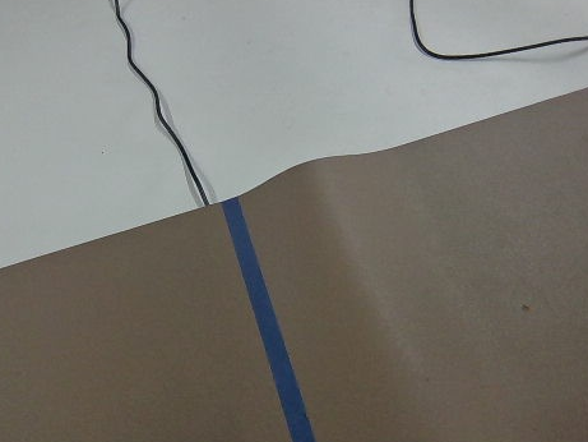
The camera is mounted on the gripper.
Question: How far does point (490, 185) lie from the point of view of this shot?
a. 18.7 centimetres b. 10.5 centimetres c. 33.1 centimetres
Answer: c

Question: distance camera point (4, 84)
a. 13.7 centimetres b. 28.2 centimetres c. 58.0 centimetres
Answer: c

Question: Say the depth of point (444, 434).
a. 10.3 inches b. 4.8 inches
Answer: a

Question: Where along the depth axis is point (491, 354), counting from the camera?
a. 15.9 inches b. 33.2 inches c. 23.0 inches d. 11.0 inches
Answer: d

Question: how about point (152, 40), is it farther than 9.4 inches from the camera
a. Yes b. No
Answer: a

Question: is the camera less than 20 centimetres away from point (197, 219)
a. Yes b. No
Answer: b

